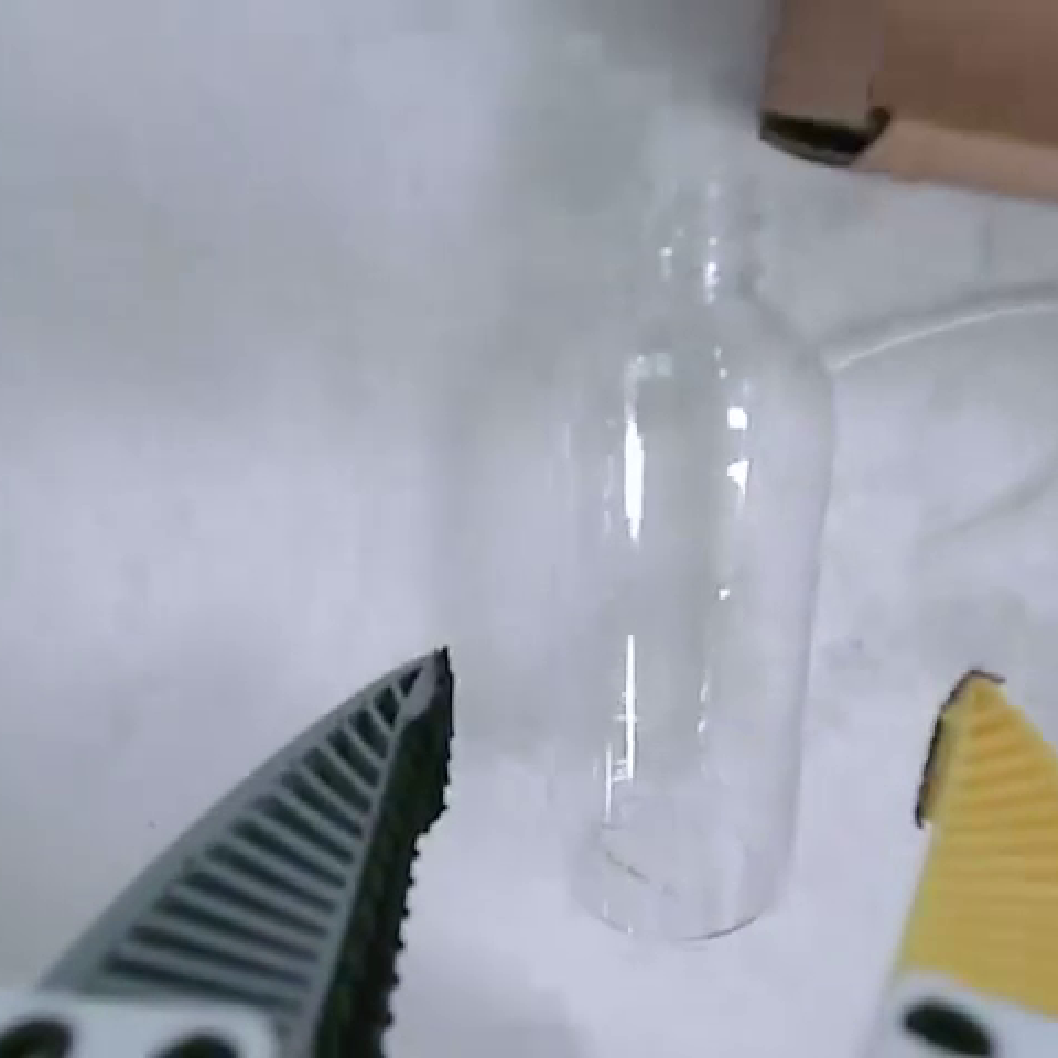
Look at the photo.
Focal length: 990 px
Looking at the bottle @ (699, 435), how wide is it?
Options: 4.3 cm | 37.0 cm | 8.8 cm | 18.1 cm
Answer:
4.3 cm
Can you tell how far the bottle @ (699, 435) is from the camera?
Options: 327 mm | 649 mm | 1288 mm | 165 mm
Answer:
165 mm
